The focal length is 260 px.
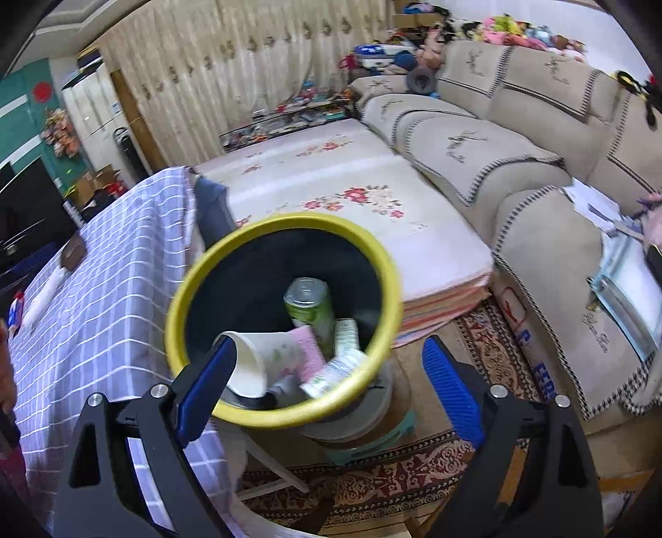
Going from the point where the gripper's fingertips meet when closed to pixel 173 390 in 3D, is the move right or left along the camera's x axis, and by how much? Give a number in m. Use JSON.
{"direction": "left", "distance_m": 0.056}

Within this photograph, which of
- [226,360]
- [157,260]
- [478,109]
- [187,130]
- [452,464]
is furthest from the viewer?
[187,130]

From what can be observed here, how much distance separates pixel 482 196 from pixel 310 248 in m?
0.71

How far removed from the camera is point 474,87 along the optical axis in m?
1.09

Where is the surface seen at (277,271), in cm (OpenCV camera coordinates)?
(-6.8, 0.0, 33.5)

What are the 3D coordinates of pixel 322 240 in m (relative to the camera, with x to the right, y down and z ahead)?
(-0.007, -0.036, 0.298)

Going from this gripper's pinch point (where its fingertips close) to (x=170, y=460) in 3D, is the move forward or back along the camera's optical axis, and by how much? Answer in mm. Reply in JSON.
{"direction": "back", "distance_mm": 88}

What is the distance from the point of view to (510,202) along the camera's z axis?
61.3 cm

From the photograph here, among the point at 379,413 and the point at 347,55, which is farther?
the point at 347,55

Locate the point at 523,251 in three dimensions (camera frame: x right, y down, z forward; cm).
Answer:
(54.2, -5.3, 55.6)

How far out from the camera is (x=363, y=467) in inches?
23.49

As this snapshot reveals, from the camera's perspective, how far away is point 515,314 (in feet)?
2.24

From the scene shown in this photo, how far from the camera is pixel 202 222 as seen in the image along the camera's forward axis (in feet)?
1.54

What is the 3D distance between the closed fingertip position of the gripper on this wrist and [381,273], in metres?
0.11

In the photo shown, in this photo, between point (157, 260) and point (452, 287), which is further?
point (452, 287)

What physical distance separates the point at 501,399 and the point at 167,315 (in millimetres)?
292

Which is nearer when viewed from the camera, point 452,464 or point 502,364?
point 452,464

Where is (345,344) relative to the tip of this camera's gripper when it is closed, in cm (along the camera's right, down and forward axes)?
(2.2, 6.9, 22.4)

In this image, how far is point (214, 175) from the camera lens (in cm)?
180.2

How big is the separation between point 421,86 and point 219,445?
215.6 centimetres

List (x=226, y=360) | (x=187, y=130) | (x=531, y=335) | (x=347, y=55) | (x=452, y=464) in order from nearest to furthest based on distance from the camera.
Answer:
1. (x=226, y=360)
2. (x=452, y=464)
3. (x=531, y=335)
4. (x=347, y=55)
5. (x=187, y=130)

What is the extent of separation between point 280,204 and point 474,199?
2.953 feet

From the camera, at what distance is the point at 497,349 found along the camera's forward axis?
742 mm

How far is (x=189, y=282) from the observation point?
260mm

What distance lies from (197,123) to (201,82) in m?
0.48

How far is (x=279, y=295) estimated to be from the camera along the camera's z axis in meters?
0.36

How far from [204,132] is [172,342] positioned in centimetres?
281.2
